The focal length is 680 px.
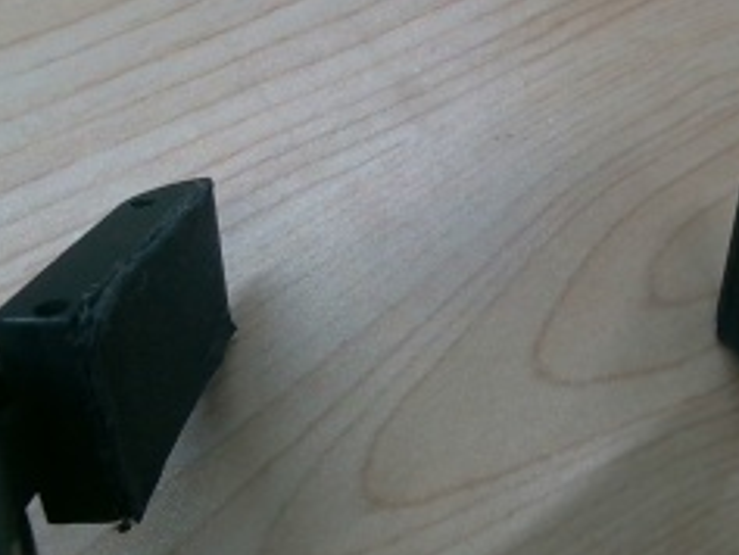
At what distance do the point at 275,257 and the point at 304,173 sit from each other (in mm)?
16

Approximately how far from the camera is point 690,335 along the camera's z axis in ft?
0.326

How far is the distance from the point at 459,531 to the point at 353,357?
29 mm

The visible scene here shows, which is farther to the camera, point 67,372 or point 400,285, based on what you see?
point 400,285

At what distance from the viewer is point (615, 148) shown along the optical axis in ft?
0.371

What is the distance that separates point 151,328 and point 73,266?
0.010 metres

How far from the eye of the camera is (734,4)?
0.124 metres

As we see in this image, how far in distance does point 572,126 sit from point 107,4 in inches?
3.56

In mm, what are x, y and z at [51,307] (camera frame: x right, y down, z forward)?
(-29, 3, 66)

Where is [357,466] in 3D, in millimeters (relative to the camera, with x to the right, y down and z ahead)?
(-1, 26, 97)

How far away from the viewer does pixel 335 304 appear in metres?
0.106

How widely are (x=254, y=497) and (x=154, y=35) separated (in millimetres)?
85

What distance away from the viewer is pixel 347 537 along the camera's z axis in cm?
9.3

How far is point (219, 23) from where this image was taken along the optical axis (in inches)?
5.05

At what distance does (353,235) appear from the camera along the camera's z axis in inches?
4.34

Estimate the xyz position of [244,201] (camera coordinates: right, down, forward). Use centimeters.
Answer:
(-2.0, -1.3, 11.4)

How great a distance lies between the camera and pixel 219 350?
0.331ft

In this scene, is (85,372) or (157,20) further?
(157,20)

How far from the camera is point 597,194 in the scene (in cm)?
11.0

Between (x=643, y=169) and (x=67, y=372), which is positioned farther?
(x=643, y=169)

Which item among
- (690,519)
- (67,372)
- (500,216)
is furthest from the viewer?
(500,216)

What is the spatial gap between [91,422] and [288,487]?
36 mm

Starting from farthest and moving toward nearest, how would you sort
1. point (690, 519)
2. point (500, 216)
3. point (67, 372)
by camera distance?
point (500, 216)
point (690, 519)
point (67, 372)
